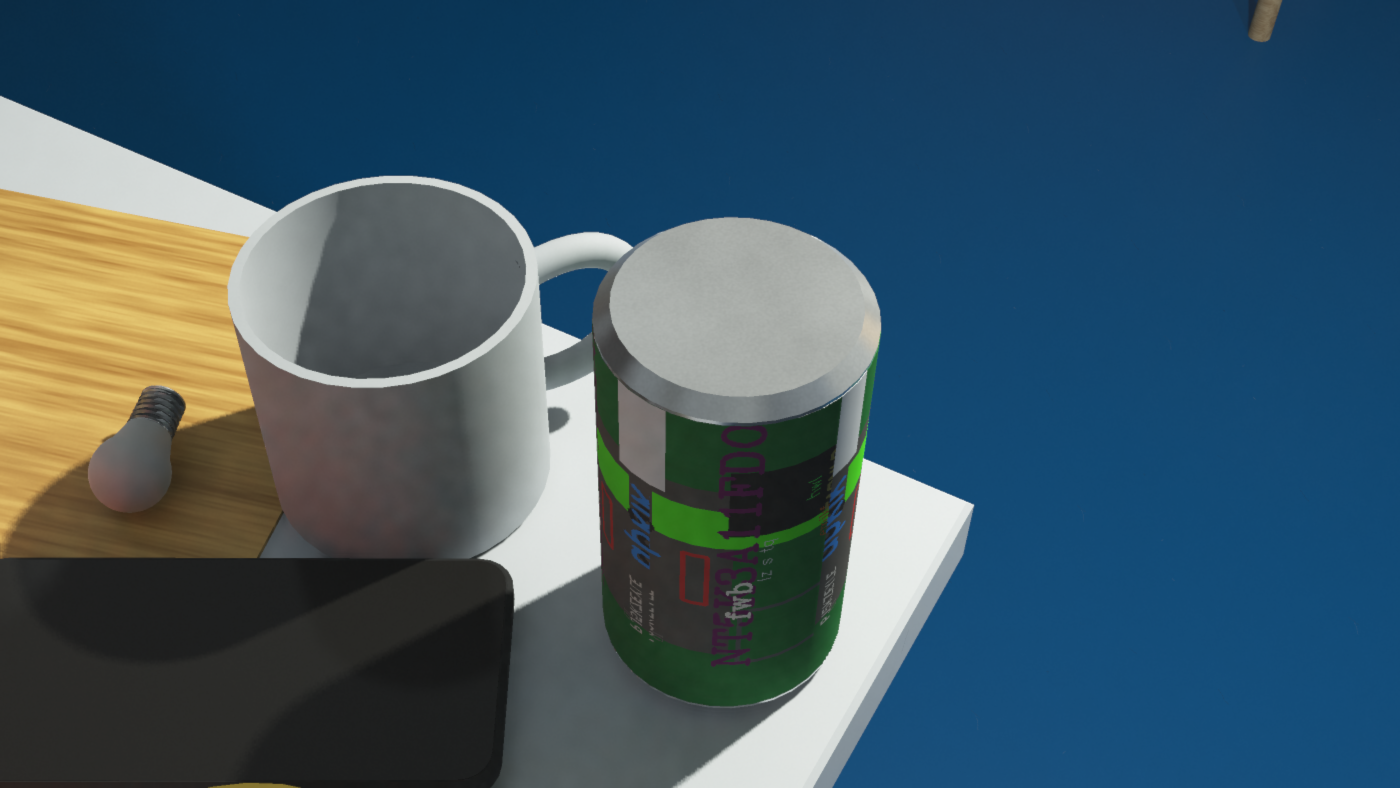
What's the depth to the mug located at [396, 315] in mm? Answer in JSON.
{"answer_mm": 513}

Is the spot at [686, 112] farther from the camera than the spot at [422, 285], or is it the other way around? Answer in JSON.
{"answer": "spot at [686, 112]"}

Identify the one closer to the camera: the can located at [729, 454] or the bulb located at [138, 454]. Answer in JSON.
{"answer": "can"}

Q: distance between the bulb located at [138, 454] and the can located at [729, 454] in mm? Answer in JSON.
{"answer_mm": 197}

depth from camera for the spot at [860, 58]
I need it in mm. Answer in JSON.
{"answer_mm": 2086}

